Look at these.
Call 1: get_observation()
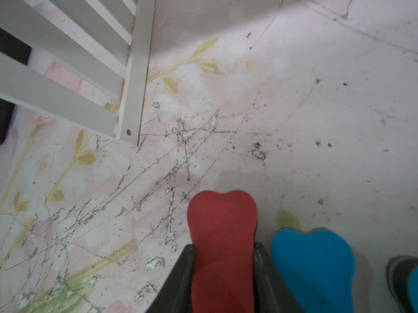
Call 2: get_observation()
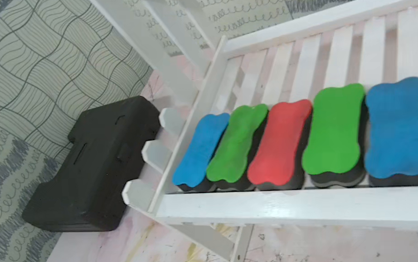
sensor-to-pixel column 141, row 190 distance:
26.9 centimeters
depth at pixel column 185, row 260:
41.3 centimeters
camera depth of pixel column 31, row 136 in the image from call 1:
26.1 centimeters
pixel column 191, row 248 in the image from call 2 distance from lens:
41.9 centimeters
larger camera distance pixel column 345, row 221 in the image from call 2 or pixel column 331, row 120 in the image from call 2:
pixel column 331, row 120 in the image from call 2
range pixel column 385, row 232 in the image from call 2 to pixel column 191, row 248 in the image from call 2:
25.6 centimeters
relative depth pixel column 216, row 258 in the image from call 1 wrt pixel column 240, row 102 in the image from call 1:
-5.1 centimeters
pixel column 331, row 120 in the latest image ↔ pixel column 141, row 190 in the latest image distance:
16.3 centimeters
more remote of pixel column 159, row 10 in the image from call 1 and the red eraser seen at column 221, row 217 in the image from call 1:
pixel column 159, row 10 in the image from call 1
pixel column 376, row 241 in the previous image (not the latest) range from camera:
8.7 centimeters
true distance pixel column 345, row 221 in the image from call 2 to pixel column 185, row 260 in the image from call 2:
29.6 centimeters
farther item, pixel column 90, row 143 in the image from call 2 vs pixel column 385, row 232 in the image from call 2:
pixel column 90, row 143 in the image from call 2
